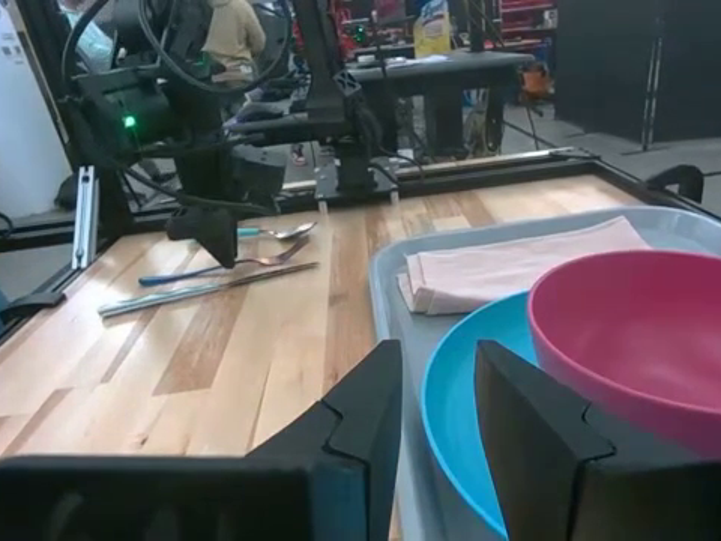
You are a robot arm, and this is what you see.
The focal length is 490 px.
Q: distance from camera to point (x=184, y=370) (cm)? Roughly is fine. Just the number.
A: 41
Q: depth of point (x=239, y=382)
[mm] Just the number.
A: 381
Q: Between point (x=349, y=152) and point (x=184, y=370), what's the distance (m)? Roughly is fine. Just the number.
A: 0.43
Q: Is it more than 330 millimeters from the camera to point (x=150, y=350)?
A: Yep
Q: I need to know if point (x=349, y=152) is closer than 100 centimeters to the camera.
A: Yep
